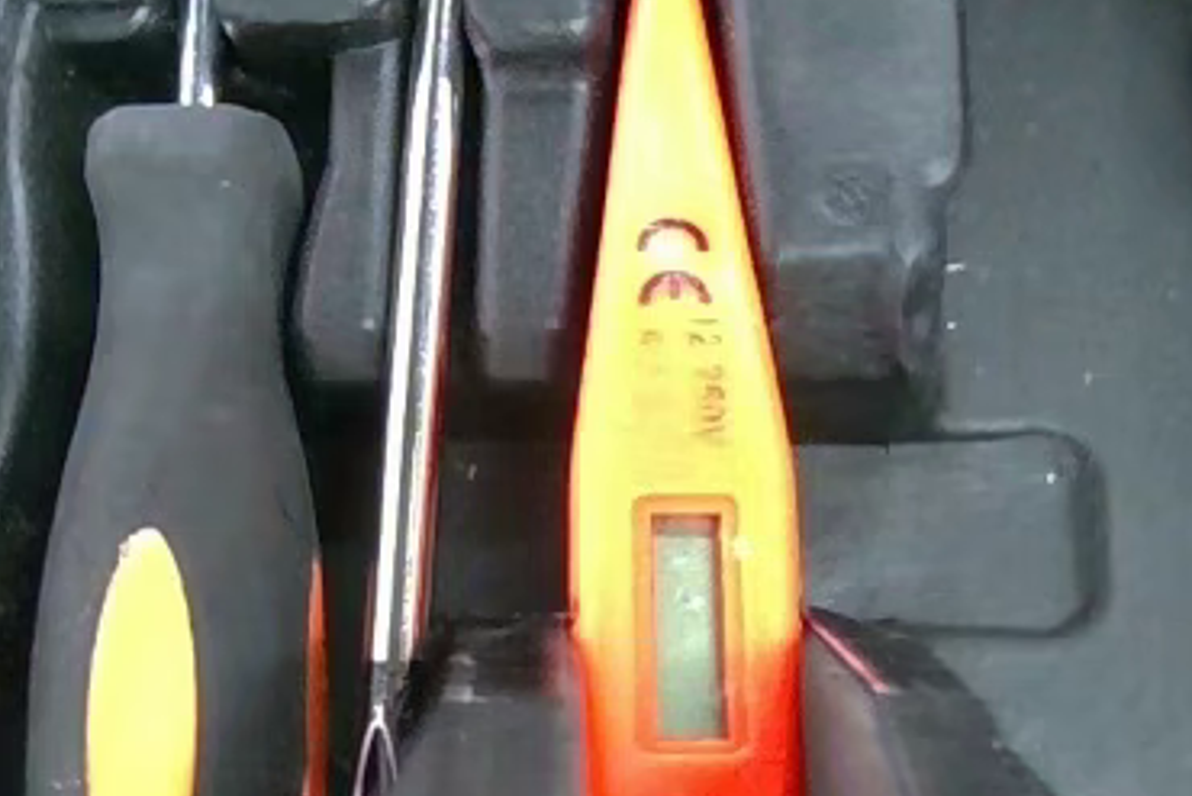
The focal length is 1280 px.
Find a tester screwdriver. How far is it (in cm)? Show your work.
Pixel: (684, 623)
Opposite edges: (571, 557), (797, 556)
Span in pixels = √((797 − 571)² + (557 − 556)²) = 226 px
Physical span ≈ 1.6 cm
Distance from the camera = focal length × physical span ÷ span in pixels = 1280 × 1.6 ÷ 226 = 9.1 cm
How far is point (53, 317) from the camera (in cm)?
10.4
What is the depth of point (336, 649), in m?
0.109
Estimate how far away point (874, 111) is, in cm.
10.2
